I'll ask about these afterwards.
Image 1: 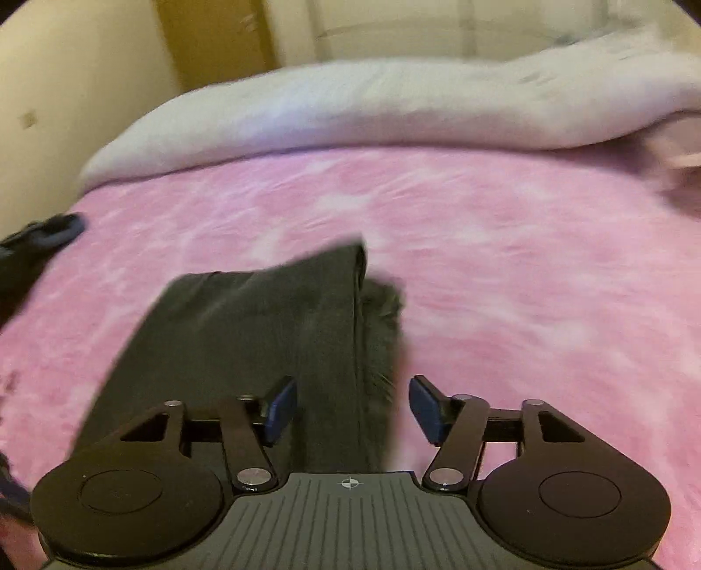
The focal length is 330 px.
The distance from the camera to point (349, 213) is 45 cm.
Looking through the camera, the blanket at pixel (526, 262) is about 34 cm away.
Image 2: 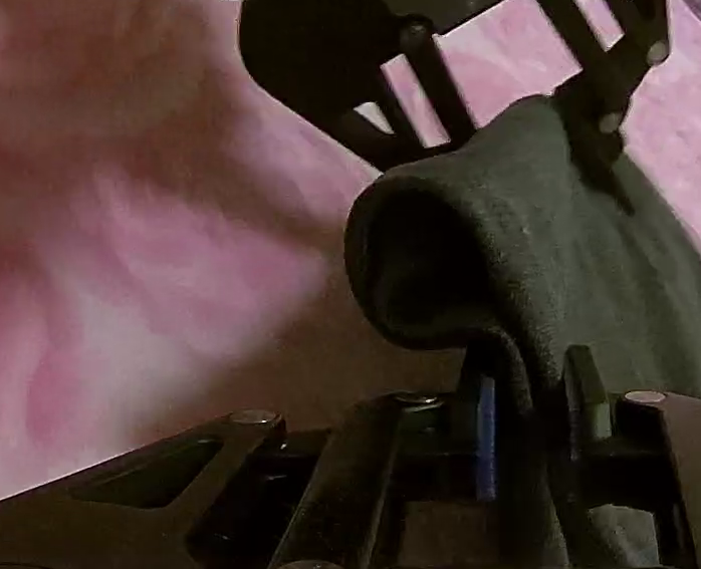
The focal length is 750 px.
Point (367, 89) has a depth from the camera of 19 cm.
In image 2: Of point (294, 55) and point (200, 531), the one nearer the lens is point (200, 531).
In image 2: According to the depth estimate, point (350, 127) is 20 cm from the camera.
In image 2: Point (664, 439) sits 8 cm from the camera.
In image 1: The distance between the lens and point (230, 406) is 9 cm.
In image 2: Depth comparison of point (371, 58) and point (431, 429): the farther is point (371, 58).
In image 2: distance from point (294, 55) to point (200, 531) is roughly 14 cm
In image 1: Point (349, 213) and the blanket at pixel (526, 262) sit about 25 cm from each other.
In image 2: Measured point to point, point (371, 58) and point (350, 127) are 2 cm apart.
